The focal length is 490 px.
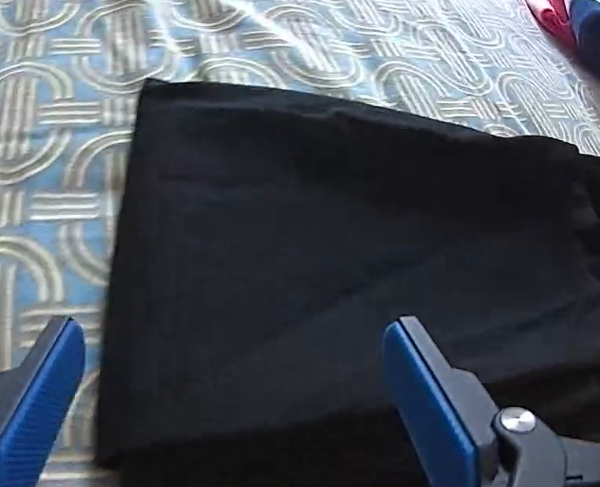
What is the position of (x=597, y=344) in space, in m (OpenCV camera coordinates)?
(0.168, 0.059, 0.232)

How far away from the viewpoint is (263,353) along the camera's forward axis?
184mm

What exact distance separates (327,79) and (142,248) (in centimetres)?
17.3

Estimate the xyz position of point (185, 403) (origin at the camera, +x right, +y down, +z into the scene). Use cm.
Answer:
(-4.0, 5.8, 16.5)

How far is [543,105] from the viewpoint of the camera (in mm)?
380

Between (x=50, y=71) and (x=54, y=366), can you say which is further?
(x=50, y=71)

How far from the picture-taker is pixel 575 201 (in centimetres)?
29.9

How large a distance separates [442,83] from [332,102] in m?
0.12

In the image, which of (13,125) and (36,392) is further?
(13,125)

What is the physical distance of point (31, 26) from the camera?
0.25 m

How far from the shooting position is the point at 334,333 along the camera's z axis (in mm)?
196

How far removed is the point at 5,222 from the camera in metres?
0.19

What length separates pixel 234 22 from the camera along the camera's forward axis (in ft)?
1.00

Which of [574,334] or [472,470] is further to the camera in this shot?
[574,334]

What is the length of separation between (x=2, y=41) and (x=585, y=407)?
0.40 meters

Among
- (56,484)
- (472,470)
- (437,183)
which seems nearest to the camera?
(472,470)

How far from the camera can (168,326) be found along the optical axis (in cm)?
18.2

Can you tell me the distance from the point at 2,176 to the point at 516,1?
0.57 m

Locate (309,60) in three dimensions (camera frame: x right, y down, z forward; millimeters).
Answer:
(8, -119, 304)

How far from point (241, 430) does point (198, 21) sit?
0.26 metres

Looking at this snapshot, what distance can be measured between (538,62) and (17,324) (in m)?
0.48

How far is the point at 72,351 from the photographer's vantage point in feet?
0.35

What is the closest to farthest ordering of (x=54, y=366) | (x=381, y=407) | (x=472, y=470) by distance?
(x=472, y=470) < (x=54, y=366) < (x=381, y=407)
